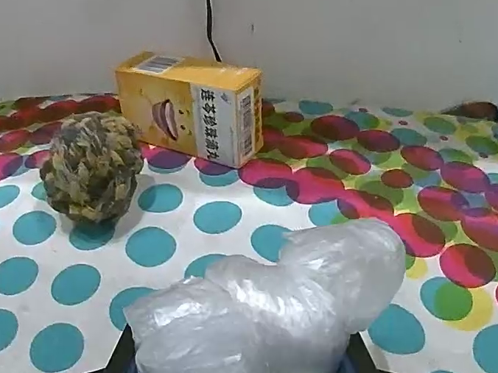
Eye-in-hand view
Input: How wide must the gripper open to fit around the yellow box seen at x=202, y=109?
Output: Looks like 5.6 cm.
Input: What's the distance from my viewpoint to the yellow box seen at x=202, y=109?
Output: Maybe 24.3 cm.
